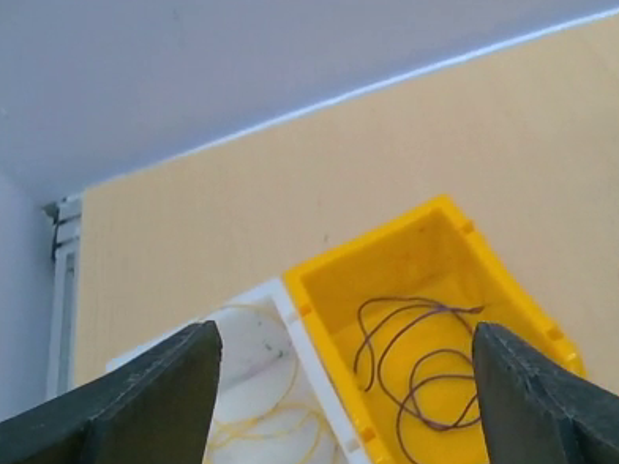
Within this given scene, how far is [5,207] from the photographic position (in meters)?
0.588

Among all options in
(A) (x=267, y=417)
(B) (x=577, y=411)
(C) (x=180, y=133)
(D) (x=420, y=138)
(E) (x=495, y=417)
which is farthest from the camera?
(C) (x=180, y=133)

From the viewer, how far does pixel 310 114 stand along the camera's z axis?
0.601 m

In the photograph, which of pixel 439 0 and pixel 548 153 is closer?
pixel 548 153

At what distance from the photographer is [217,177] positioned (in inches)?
22.93

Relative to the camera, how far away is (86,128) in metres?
0.589

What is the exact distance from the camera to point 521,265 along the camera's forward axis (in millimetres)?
435

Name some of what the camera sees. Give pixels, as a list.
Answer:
- single dark purple wire (419, 368)

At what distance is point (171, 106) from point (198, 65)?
50 millimetres

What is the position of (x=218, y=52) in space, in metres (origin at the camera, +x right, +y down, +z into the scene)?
(-0.077, -0.155, 0.554)

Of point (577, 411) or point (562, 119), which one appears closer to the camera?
point (577, 411)

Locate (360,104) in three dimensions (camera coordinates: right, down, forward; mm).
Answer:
(50, -120, 590)

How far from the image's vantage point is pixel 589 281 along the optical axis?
0.411 meters

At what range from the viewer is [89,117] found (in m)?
0.580

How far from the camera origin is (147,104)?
580 mm

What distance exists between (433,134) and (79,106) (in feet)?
1.026

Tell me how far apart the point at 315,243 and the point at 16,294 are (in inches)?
10.40

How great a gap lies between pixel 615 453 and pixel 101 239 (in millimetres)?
554
